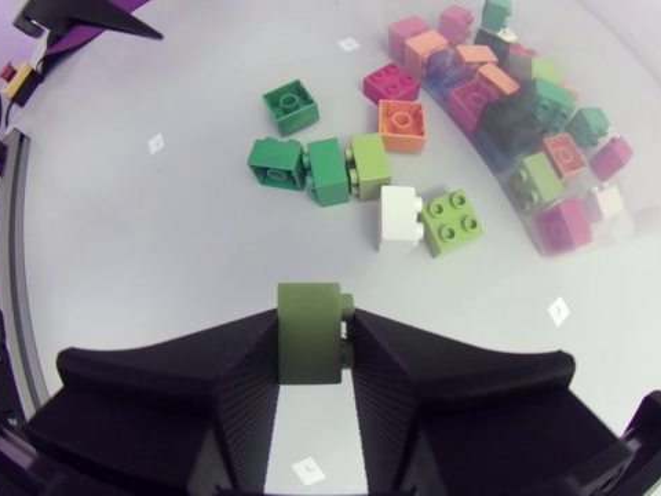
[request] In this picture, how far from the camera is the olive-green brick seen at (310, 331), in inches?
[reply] ~3.6 inches.
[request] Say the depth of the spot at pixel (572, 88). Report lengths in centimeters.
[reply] ~9.0 centimeters.
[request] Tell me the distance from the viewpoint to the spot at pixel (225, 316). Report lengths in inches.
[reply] ~7.6 inches.
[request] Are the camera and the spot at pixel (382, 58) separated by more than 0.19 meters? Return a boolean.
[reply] True
